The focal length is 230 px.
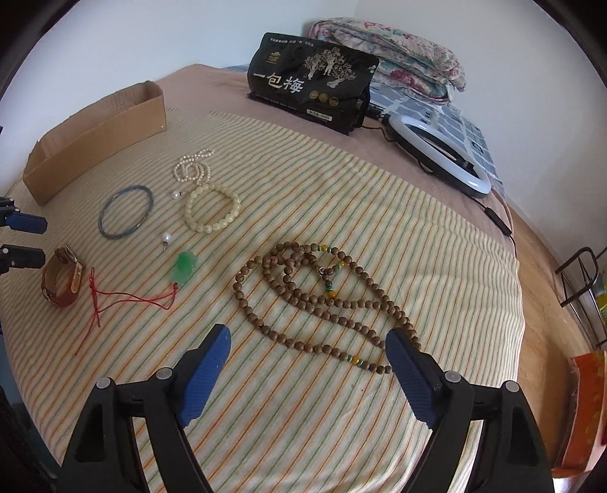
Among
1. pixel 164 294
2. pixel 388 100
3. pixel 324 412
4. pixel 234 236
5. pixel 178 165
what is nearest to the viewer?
pixel 324 412

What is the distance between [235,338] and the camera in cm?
15.1

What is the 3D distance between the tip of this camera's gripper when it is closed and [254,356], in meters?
0.048

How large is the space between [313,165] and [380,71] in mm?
943

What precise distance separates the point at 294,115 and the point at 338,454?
1.501ft

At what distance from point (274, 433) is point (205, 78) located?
720 mm

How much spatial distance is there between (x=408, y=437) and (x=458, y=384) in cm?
11.5

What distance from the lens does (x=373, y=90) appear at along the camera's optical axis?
65.1 cm

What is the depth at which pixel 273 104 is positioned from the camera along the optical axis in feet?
1.188

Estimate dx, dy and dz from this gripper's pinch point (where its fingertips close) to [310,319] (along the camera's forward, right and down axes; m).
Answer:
(0.039, 0.002, 0.005)

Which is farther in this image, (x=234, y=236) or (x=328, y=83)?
(x=328, y=83)

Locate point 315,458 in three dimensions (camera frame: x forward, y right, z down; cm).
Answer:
(11.5, 0.6, 12.9)

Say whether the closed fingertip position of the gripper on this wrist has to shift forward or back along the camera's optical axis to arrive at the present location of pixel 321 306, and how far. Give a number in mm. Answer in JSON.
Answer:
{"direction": "forward", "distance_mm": 46}

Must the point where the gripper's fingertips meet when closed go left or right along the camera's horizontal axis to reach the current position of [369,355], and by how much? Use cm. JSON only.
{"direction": "right", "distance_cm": 4.7}

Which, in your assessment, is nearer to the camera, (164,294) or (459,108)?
(164,294)

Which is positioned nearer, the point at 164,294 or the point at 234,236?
the point at 164,294

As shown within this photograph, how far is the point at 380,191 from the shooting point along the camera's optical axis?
26.0 cm

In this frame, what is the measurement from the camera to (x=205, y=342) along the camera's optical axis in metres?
0.088

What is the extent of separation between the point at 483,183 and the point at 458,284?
0.263m

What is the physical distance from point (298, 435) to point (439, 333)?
0.146 metres

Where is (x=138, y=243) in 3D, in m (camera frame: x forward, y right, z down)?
(0.172, -0.152, -0.018)

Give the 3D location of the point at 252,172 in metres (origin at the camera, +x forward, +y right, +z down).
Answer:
(0.241, -0.060, -0.101)

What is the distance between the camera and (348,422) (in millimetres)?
131

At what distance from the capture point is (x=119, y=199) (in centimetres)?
19.1

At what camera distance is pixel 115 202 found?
18.8 centimetres

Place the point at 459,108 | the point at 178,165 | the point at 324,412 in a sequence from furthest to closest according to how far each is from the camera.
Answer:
the point at 459,108 → the point at 178,165 → the point at 324,412

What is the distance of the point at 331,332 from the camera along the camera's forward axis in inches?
6.55
